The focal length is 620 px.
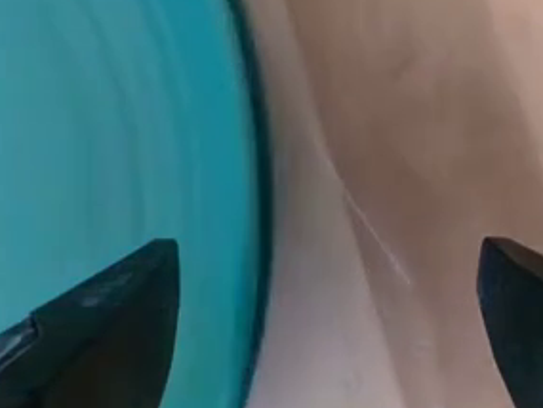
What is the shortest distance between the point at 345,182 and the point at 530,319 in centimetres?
6.5

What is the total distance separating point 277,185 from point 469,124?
0.158 ft

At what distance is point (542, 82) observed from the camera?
0.133m

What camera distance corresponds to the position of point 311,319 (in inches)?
6.13

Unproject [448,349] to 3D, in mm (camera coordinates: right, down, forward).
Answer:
(41, 34, 146)

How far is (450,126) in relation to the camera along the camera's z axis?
0.140 m

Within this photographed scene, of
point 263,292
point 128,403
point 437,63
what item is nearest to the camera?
point 128,403

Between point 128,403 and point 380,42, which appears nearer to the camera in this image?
point 128,403

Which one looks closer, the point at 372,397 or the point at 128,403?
the point at 128,403

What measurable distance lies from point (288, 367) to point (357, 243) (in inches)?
1.45

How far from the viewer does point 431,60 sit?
13.9 centimetres

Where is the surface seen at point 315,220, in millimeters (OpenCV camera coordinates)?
(11, 4, 153)

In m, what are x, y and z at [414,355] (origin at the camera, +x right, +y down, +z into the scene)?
(0.034, 0.036, 0.148)

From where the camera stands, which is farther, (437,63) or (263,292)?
(263,292)

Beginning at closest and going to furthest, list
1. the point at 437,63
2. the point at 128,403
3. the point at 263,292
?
1. the point at 128,403
2. the point at 437,63
3. the point at 263,292

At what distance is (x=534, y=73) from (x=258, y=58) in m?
0.065

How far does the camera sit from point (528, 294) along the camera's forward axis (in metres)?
0.092

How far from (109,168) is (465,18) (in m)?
0.096

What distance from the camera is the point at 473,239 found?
0.141 m

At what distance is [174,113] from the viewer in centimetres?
15.6

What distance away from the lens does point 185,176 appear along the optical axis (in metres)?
0.157

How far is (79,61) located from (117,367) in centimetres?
11.0

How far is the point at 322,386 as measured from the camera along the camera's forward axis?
0.157 metres
